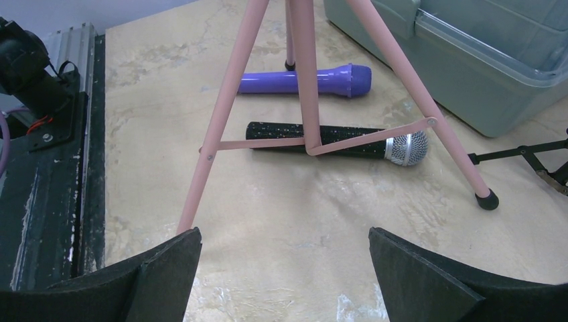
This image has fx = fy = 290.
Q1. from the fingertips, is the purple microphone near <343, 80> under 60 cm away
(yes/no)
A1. yes

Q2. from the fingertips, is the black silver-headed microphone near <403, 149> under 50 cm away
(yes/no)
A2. yes

